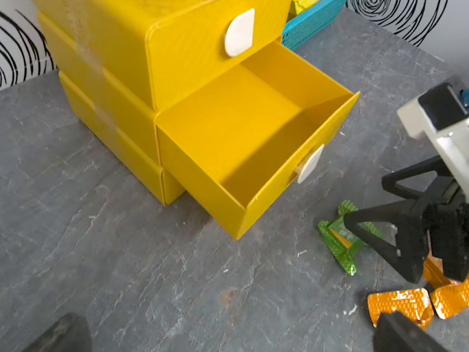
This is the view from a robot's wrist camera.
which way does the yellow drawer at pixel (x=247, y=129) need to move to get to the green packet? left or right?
Right

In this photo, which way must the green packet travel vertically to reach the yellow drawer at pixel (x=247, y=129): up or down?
Up

